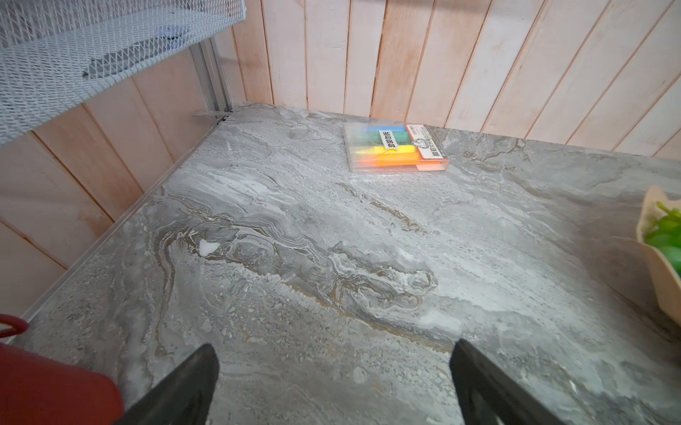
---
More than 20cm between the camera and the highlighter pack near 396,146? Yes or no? yes
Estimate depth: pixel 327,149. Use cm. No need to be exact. about 35cm
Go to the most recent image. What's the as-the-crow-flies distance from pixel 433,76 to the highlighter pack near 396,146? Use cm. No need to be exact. about 15cm
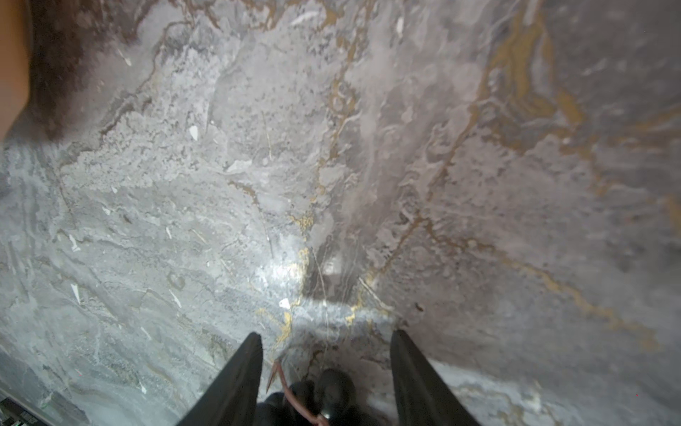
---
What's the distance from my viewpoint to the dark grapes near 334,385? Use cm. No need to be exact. about 10cm
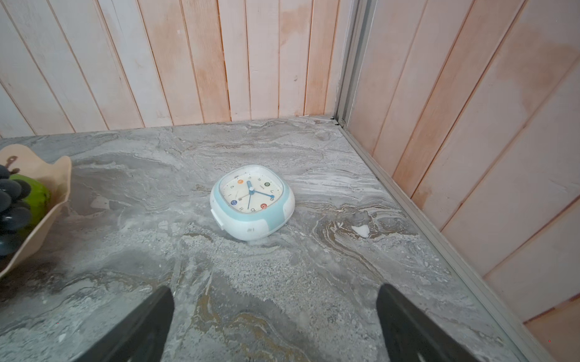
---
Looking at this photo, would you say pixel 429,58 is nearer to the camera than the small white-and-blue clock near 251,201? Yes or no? no
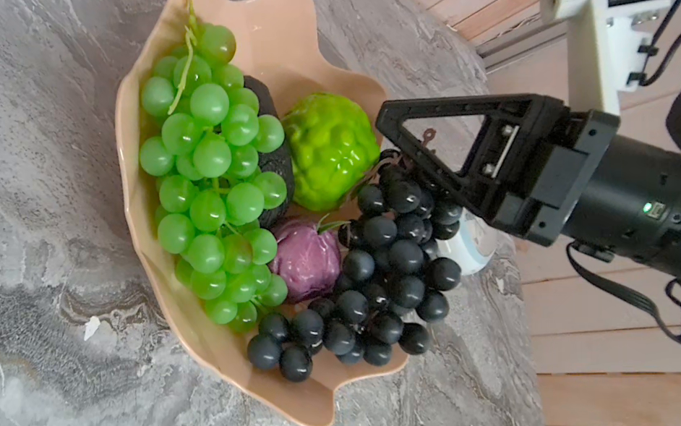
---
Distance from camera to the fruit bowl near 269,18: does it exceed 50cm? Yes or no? no
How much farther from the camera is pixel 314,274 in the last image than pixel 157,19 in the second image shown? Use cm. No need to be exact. 19cm
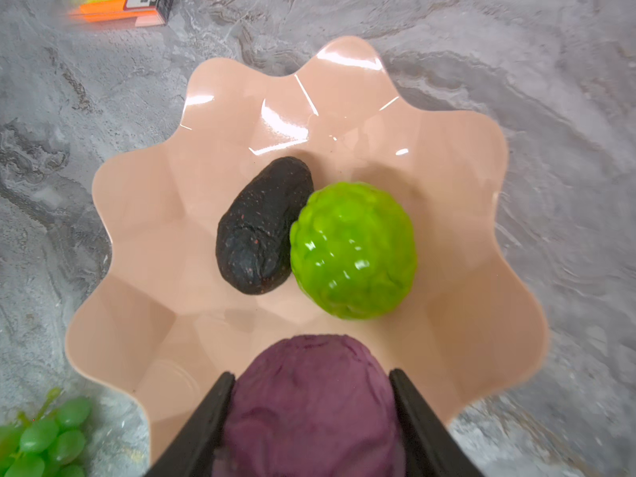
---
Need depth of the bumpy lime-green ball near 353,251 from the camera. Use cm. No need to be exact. about 13cm
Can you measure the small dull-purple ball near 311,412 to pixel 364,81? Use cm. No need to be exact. about 18cm
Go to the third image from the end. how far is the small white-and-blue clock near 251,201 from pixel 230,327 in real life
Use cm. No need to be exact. about 12cm
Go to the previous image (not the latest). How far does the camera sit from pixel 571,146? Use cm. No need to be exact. about 27cm
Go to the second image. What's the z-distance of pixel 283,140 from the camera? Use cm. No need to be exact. about 10cm
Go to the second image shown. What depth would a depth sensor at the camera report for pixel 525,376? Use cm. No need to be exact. about 9cm
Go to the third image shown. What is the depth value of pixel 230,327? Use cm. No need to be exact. about 19cm
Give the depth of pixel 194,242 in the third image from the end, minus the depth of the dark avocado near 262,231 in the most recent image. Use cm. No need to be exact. 9cm
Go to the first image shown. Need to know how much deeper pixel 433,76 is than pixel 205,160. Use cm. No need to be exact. about 5cm
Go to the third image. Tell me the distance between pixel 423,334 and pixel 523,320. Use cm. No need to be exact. about 27cm
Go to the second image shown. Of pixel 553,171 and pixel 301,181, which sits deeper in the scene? pixel 301,181
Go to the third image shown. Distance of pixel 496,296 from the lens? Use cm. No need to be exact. about 25cm
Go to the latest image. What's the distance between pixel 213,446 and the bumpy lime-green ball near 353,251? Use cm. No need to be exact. about 9cm
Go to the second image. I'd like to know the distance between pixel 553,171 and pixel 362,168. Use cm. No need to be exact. about 6cm
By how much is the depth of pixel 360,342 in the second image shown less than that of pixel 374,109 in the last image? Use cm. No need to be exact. 7cm
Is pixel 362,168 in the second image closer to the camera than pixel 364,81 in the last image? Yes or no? yes
